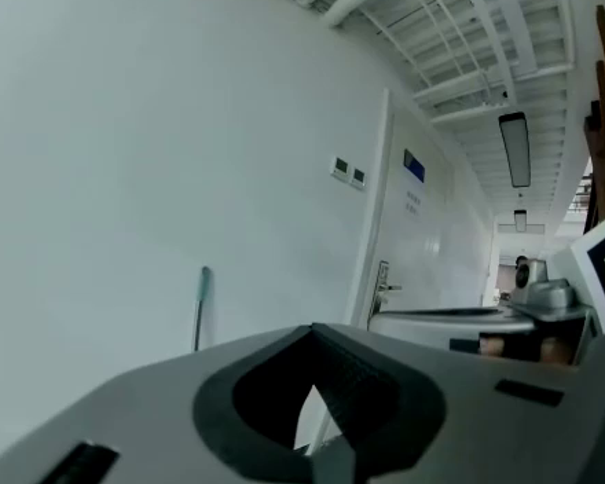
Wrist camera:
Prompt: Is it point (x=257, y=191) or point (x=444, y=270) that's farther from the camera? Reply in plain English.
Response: point (x=444, y=270)

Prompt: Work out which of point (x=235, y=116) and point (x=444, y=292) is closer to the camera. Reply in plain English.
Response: Point (x=235, y=116), by the look of it.

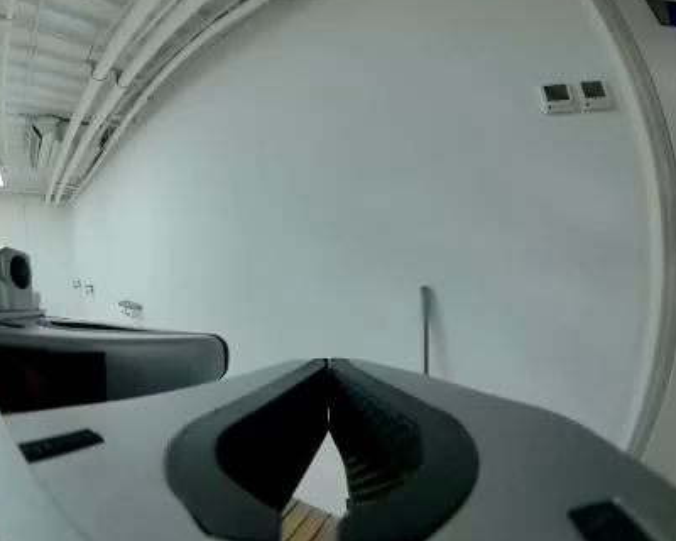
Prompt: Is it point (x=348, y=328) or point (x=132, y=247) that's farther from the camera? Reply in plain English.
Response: point (x=132, y=247)

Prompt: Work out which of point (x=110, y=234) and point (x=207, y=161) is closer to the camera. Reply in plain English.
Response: Point (x=207, y=161), by the look of it.

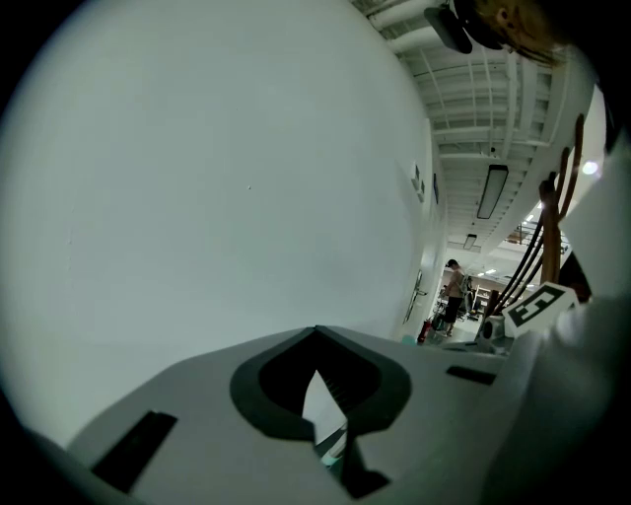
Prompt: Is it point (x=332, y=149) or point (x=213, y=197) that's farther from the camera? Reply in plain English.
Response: point (x=332, y=149)

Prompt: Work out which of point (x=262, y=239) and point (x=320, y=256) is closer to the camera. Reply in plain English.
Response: Point (x=262, y=239), by the look of it.

